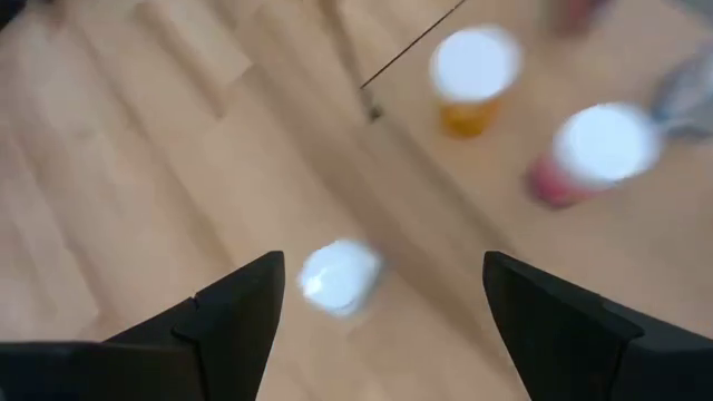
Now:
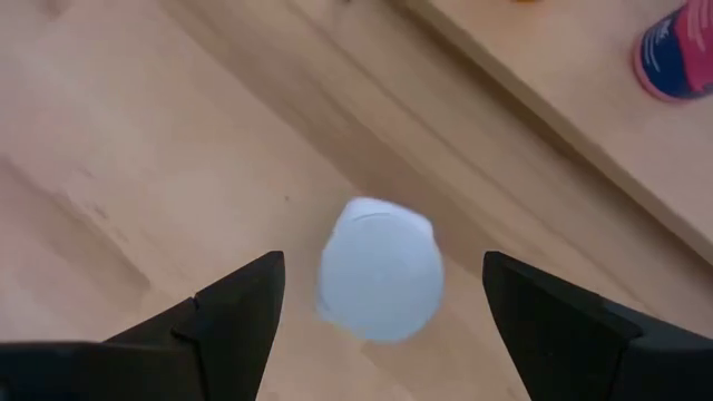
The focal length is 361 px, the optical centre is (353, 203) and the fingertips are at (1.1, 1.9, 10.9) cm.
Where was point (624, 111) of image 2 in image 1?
[521, 213]
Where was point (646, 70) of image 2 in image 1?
[532, 190]
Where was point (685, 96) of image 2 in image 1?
[555, 208]
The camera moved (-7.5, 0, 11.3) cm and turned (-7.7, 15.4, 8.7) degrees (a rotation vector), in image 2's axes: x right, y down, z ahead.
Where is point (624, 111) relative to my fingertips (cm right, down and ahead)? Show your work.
Same point in image 1: (521, 213)
Lens distortion: small
Without the rotation = (521, 213) rotated by (7.7, -15.4, -8.7) degrees = (411, 149)
Disparity in x = 411 - 624 = -213 px
Pixels from centre = 411 - 353 = 58 px
Depth = (focal length · move right - pixels from centre · move ahead) / disparity = (361 · (-7.5) - 58 · 11.3) / (-213) = (-2707.5 - 655.4) / (-213) = -3362.9 / (-213) = 15.8 cm
Right of the camera ≈ 12.1 cm
Down from the camera ≈ -4.1 cm
From the fingertips = (right, down, depth) - fingertips = (12.1, -4.1, 15.8) - (1.1, 1.9, 10.9) = (11.0, -6.0, 4.9) cm
Between the fingers? no
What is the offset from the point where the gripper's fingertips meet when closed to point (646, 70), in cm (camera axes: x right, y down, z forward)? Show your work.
Same point in image 1: (532, 190)
Lens distortion: small
Without the rotation = (532, 190) rotated by (7.7, -15.4, -8.7) degrees = (418, 126)
Disparity in x = 418 - 646 = -228 px
Pixels from centre = 418 - 353 = 65 px
Depth = (focal length · move right - pixels from centre · move ahead) / disparity = (361 · (-7.5) - 65 · 11.3) / (-228) = (-2707.5 - 734.5) / (-228) = -3442 / (-228) = 15.1 cm
Right of the camera ≈ 12.5 cm
Down from the camera ≈ -5.6 cm
From the fingertips = (right, down, depth) - fingertips = (12.5, -5.6, 15.1) - (1.1, 1.9, 10.9) = (11.4, -7.5, 4.2) cm
Between the fingers? no
